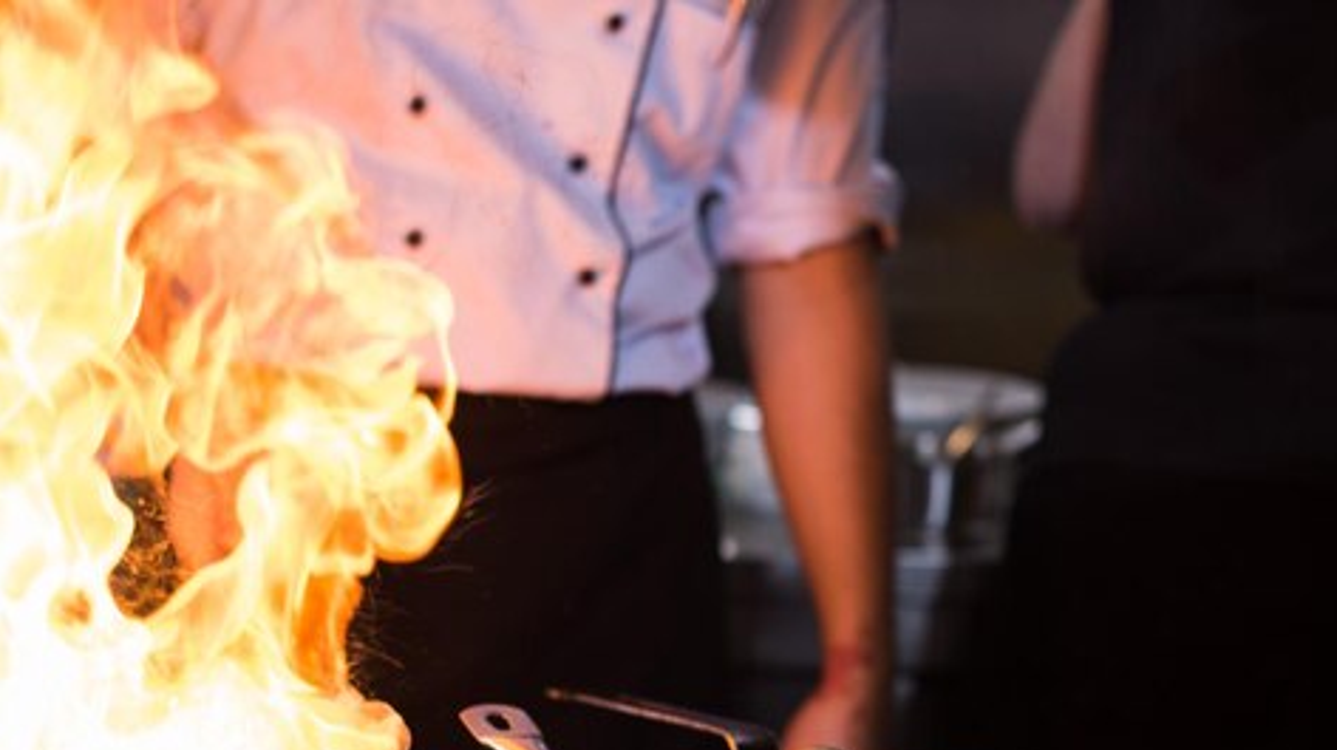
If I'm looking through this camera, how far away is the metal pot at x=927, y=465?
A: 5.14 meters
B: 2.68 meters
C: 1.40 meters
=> B
